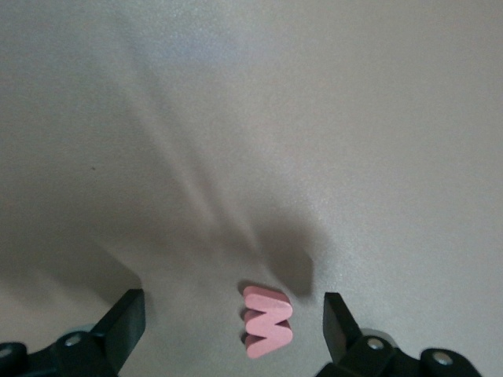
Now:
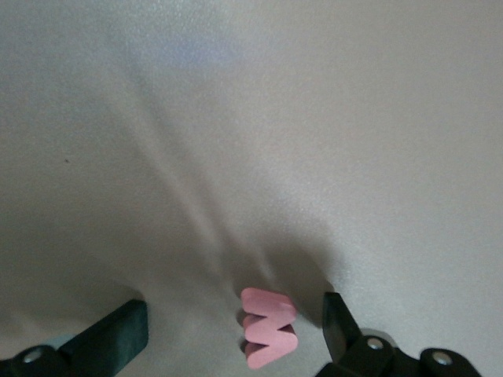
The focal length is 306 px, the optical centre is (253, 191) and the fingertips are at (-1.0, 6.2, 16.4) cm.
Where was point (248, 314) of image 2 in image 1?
[249, 310]
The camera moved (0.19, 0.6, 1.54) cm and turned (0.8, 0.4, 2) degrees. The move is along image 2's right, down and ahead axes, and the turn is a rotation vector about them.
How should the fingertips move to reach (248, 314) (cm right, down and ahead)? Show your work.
In image 1: (249, 310)
Lens distortion: small
Corrected for the turn = (249, 310) rotated by (-0.8, -0.4, -2) degrees = (251, 315)
Disparity in x = 251 - 248 = 3 px, too small to triangulate
Estimated depth ≈ 13.9 cm
Right of the camera = (x - centre x) * depth / focal length = (248 - 253) * 13.9 / 306 = -0.2 cm
Down from the camera = (y - centre y) * depth / focal length = (314 - 191) * 13.9 / 306 = 5.6 cm
Offset = (right, down, depth) - fingertips = (-0.2, 5.6, 13.9) - (-1.0, 6.2, 16.4) = (0.8, -0.6, -2.5) cm
Between the fingers? yes
